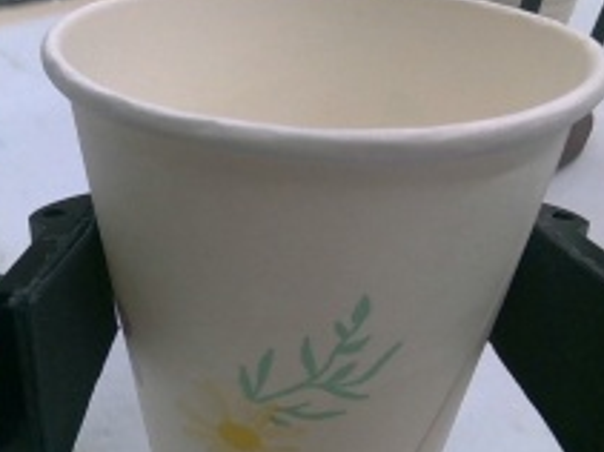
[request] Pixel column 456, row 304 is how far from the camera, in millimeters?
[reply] That's 73 mm.
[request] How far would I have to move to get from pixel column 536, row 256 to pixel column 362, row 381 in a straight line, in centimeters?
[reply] Around 3.3 cm.
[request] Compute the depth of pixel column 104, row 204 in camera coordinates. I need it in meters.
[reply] Pixel column 104, row 204 sits about 0.073 m away.
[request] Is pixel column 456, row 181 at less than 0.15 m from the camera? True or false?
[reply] true
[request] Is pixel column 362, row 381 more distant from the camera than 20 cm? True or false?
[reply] false
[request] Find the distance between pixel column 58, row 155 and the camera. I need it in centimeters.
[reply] 23.8 cm or so.
